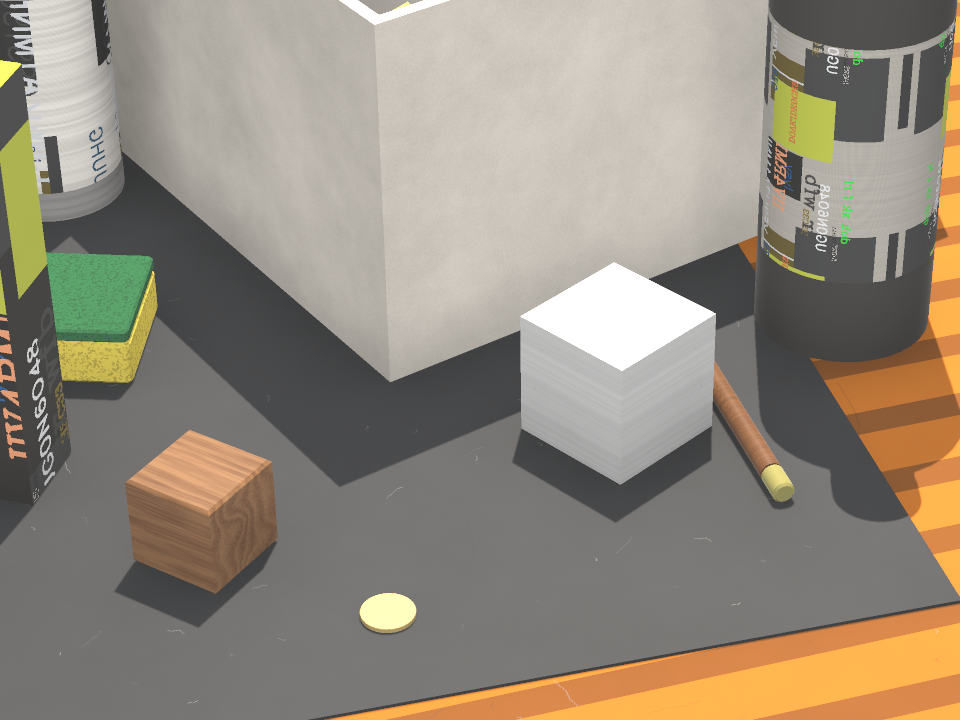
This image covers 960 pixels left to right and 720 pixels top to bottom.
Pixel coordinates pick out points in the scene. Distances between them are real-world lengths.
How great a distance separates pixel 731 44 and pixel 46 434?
1.114 feet

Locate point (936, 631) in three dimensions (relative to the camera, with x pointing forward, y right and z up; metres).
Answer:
(1.018, 0.171, -0.102)

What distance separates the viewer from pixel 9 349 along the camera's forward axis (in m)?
1.046

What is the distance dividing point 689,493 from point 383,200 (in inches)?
6.75

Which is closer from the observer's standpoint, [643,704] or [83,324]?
[643,704]

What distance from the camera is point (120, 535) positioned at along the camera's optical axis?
1073mm

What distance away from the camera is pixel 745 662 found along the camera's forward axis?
1006mm

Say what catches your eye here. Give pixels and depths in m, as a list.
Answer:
- coin (388, 613): 1.027 m

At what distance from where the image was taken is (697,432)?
3.674 ft

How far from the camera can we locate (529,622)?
1.025m

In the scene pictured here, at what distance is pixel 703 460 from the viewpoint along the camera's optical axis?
3.630 feet

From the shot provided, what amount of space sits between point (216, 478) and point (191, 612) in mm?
52

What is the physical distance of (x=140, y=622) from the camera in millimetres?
1029

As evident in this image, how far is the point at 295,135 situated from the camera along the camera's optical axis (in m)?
1.152

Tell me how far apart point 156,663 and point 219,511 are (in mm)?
62

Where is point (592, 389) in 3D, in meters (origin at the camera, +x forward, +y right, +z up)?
(1.081, 0.045, -0.012)

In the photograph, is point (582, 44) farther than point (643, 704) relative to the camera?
Yes

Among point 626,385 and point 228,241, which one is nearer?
point 626,385
